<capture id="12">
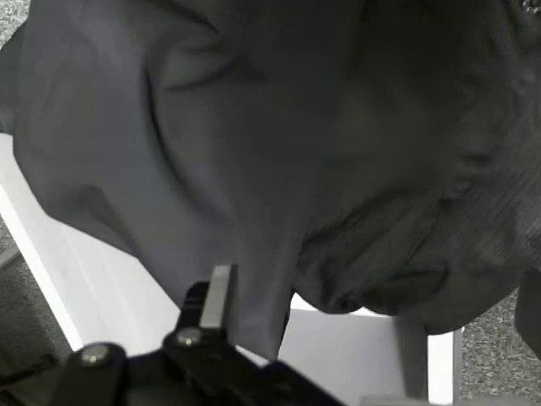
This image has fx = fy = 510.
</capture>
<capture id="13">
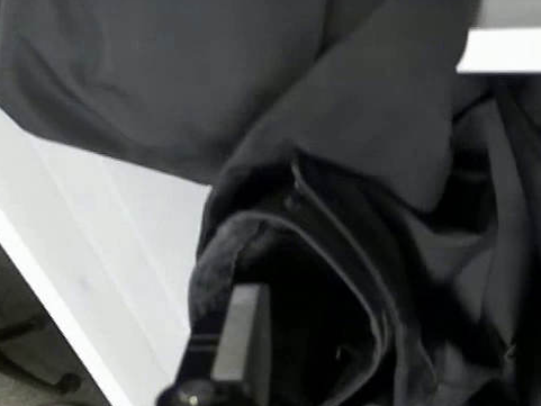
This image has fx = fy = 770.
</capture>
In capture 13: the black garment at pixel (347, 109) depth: 24.7 centimetres.
